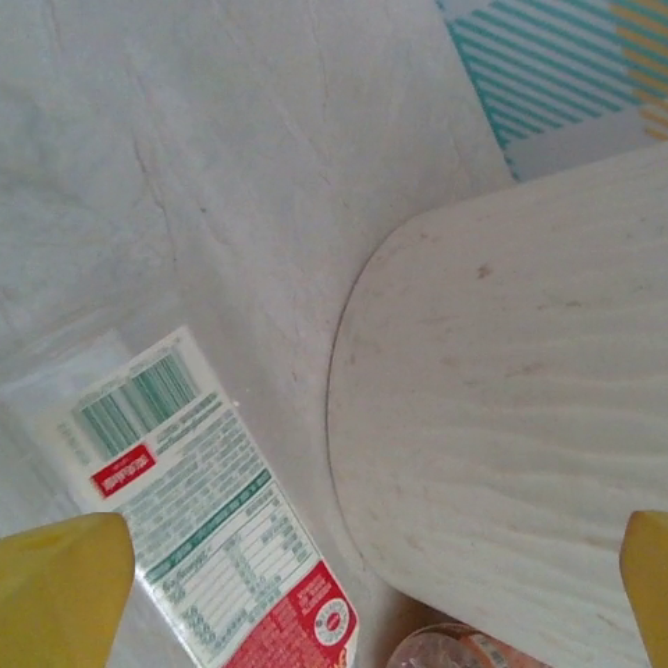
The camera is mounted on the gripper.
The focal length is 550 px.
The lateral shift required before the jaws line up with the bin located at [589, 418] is 61 mm right.
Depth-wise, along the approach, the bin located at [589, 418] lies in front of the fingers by 60 mm.
